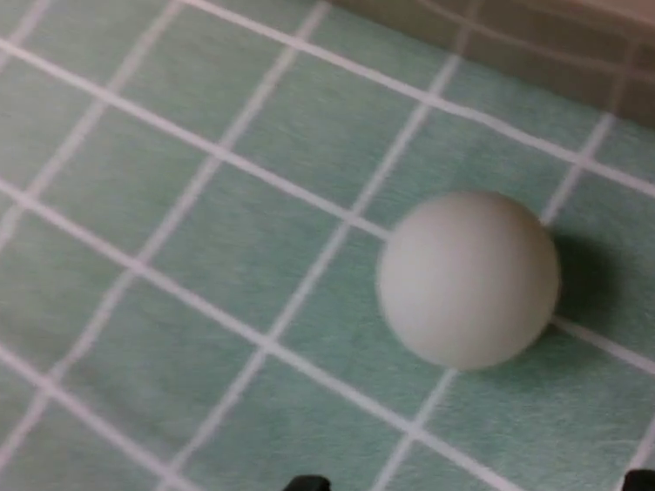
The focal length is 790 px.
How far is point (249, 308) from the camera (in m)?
0.221
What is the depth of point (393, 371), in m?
0.203
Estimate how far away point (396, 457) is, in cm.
19.5
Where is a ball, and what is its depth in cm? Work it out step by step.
Pixel: (469, 271)
Opposite edges: (468, 191), (468, 369)
Span in the image = 369 - 191 = 178 px
Physical span ≈ 4.1 cm
Depth = focal length * physical span / span in the image = 790 * 4.1 / 178 = 18.2 cm
